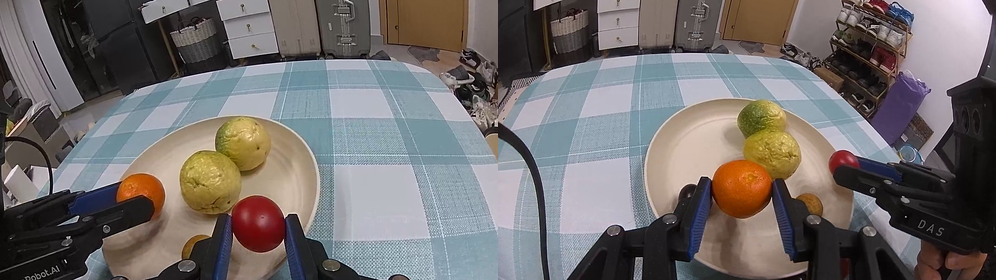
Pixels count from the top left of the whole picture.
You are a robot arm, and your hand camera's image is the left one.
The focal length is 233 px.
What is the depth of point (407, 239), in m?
0.14
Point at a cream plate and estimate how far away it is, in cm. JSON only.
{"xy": [295, 169], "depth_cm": 19.7}
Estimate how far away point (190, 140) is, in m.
0.26
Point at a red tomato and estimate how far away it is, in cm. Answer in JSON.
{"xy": [257, 222], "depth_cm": 11.2}
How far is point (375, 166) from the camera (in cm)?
19.1
